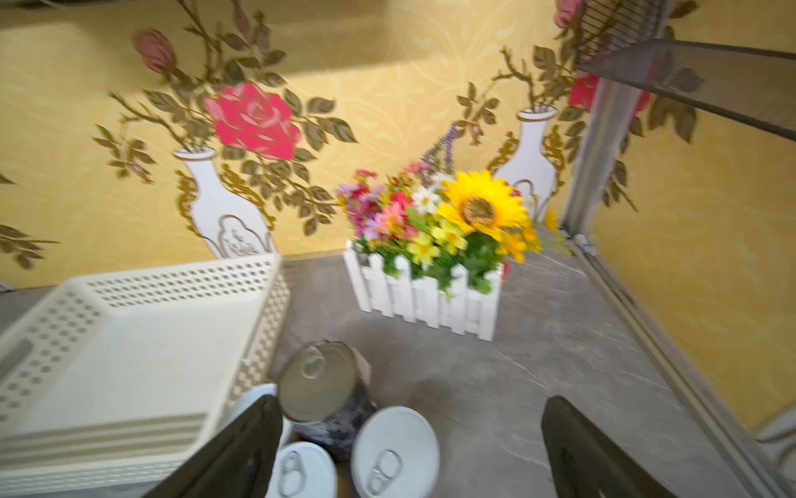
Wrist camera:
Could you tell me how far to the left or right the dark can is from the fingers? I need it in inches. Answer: Left by 2.6 inches
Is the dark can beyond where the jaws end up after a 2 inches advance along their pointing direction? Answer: Yes
